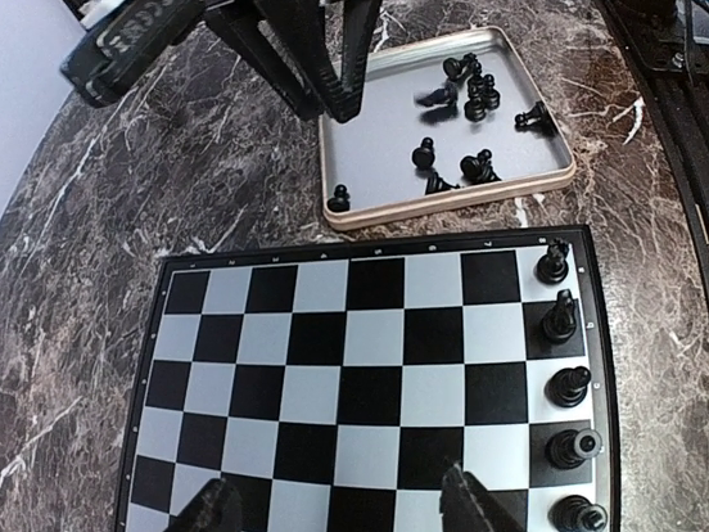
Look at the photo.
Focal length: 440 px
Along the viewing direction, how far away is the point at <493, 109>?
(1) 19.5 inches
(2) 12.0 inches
2

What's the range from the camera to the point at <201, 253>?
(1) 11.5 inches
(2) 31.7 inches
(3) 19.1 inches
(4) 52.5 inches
1

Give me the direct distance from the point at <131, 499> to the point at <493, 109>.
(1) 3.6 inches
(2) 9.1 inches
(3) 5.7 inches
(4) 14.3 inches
4

